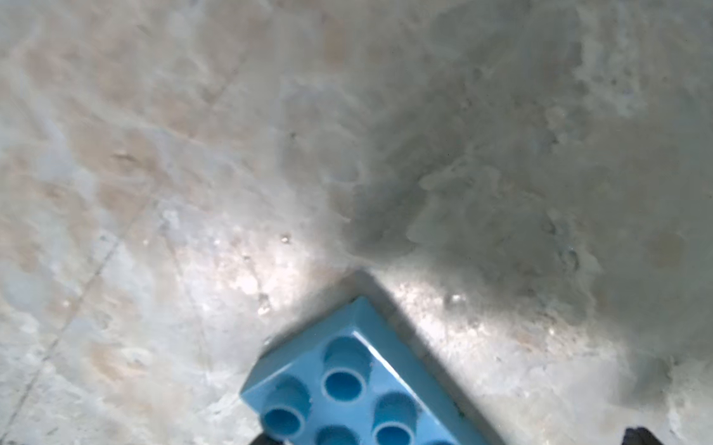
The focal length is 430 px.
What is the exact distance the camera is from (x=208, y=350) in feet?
0.354

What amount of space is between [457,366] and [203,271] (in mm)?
59

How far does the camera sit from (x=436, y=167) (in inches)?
3.15

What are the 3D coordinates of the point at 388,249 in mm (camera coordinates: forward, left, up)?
(89, -7, -5)

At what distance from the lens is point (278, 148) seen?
0.278 feet

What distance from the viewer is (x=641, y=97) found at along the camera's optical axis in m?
0.067

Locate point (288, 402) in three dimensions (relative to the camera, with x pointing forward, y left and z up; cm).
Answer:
(9.3, 1.3, -3.4)

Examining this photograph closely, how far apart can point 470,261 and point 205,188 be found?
5.4cm

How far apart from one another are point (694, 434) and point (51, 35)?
15.7cm

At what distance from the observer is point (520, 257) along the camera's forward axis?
8.4 centimetres

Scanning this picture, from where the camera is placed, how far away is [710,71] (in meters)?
0.063

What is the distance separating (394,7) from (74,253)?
0.265 ft

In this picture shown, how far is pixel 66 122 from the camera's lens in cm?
9.1

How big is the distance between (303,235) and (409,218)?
2.2 centimetres

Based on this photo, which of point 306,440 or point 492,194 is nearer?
point 492,194

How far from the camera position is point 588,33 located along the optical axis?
2.56 inches

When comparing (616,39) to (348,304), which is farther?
(348,304)

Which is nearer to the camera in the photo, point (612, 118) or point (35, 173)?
point (612, 118)

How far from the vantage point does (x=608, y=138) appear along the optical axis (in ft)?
0.233

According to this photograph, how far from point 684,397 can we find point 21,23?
0.151m

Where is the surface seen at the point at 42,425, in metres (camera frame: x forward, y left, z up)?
(0.126, 0.075, -0.047)
